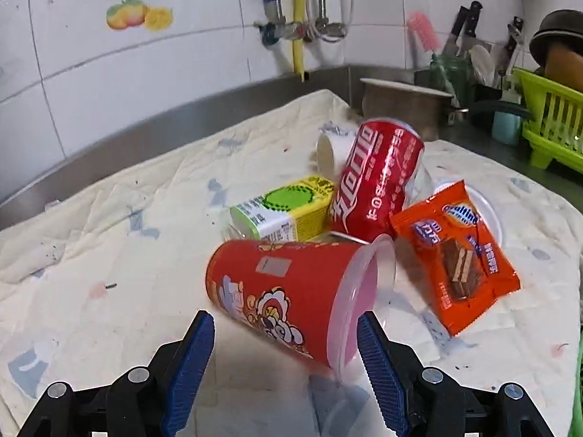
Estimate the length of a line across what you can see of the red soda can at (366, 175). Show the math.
True size ≈ 5.8 cm
Edge pixels: (343, 166), (407, 191)
Size in the image = √((407 − 343)² + (191 − 166)²) = 69 px
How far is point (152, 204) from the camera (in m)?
0.365
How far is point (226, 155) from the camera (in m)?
0.437
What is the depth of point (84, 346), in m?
0.203
